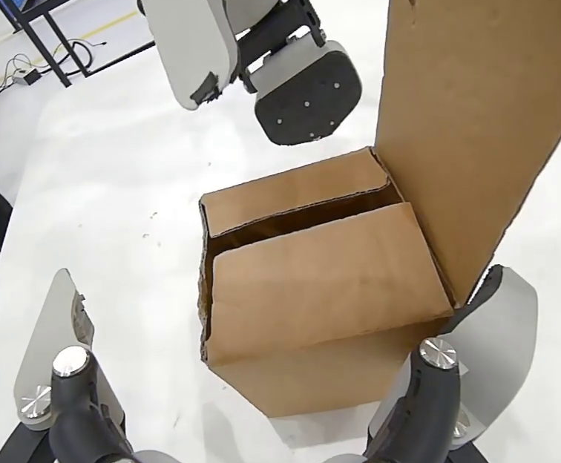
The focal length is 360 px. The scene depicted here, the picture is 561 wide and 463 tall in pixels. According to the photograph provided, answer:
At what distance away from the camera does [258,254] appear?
131mm

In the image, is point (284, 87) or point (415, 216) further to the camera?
point (284, 87)

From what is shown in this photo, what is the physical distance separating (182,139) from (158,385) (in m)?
0.230

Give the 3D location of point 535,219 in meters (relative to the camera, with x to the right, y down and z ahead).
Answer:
(0.140, -0.006, 0.201)

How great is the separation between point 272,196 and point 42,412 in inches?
4.01

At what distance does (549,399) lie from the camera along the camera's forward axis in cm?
14.8

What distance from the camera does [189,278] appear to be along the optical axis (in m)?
0.238

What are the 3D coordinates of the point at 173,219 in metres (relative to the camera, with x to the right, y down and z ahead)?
(-0.086, -0.008, 0.278)

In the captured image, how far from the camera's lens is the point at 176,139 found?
1.142 ft

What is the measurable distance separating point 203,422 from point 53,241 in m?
0.219

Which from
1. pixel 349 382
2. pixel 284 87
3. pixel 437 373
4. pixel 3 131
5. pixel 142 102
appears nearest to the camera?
pixel 437 373

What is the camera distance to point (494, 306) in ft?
0.269

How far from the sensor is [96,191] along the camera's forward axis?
33.0cm

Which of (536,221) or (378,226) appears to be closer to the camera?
(378,226)

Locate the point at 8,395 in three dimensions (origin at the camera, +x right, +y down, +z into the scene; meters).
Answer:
(-0.174, 0.104, 0.217)

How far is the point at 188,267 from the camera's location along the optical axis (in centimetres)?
24.4

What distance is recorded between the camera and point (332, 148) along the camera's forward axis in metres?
0.282

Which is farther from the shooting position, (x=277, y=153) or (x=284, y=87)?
(x=277, y=153)

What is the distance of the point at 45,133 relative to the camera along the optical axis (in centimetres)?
43.9

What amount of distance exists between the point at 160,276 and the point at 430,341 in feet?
0.661

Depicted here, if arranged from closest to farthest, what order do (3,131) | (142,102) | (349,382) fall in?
(349,382) < (142,102) < (3,131)

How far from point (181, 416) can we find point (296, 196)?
0.425 feet

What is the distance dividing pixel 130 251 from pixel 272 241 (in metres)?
0.177
